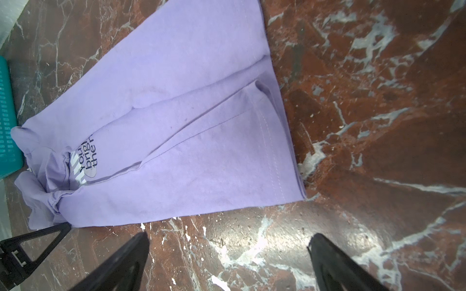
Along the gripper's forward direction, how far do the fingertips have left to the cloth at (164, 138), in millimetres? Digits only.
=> 132
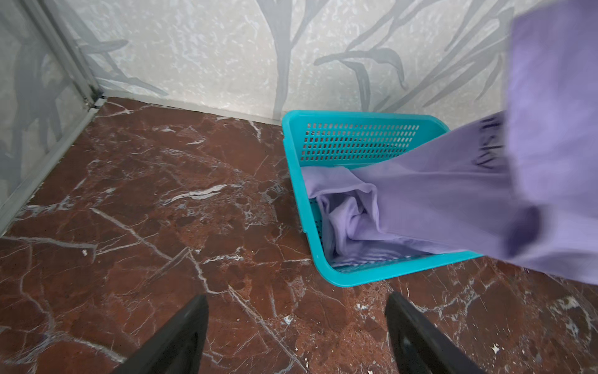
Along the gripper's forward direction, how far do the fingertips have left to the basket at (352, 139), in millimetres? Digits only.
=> 347
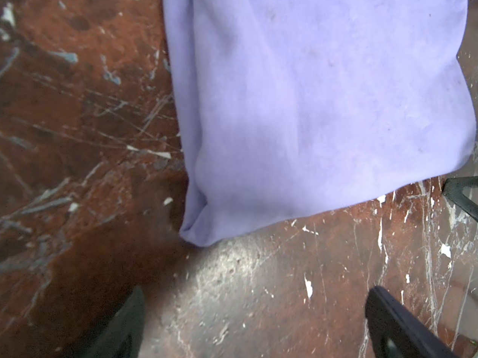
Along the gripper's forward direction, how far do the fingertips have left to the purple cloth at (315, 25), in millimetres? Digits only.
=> 71
